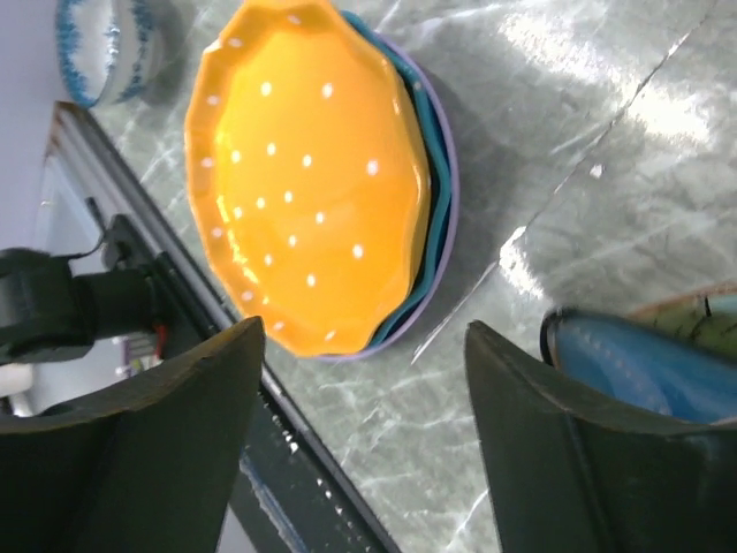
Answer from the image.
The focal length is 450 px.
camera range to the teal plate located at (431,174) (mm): 213
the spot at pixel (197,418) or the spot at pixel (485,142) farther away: spot at pixel (485,142)
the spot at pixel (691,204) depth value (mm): 186
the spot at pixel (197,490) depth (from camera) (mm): 95
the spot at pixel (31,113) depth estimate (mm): 540
